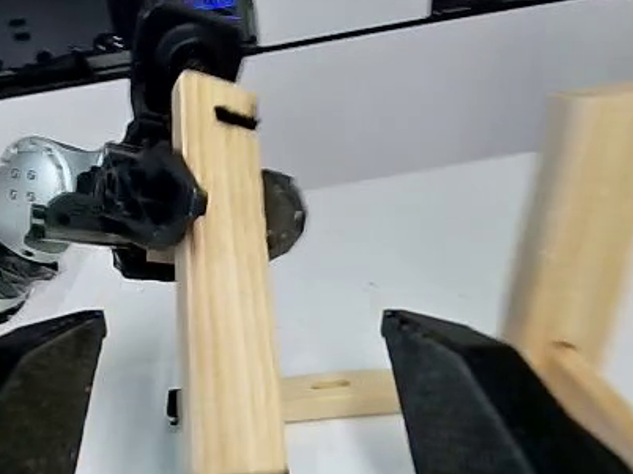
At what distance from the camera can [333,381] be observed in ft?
1.25

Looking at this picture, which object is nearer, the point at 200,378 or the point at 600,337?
the point at 200,378

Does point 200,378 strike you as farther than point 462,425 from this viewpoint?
Yes

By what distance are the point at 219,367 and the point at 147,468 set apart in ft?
0.79

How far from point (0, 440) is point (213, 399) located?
3.04 inches

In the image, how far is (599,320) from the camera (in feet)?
0.67

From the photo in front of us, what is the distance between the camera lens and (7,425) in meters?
0.06

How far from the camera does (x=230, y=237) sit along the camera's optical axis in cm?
16.3

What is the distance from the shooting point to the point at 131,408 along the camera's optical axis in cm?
37.5

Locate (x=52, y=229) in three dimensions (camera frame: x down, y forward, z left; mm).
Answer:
(-4, 187, 108)

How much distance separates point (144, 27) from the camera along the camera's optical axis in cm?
22.0

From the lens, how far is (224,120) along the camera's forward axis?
183 mm

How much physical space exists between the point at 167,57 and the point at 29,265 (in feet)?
0.60

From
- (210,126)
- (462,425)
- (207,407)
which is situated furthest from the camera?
(210,126)

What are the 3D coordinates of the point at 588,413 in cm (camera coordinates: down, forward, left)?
(6.4, 18.0, -9.7)

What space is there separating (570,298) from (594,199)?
3.9 centimetres

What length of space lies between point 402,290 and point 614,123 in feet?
1.16

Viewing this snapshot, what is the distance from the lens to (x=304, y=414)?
35.5 cm

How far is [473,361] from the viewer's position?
7.3 cm

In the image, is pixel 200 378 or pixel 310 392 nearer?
pixel 200 378

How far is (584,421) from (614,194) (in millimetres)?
82

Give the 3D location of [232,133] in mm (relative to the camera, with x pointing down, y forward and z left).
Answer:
(-39, 182, 32)

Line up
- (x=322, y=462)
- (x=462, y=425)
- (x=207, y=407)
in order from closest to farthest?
(x=462, y=425)
(x=207, y=407)
(x=322, y=462)
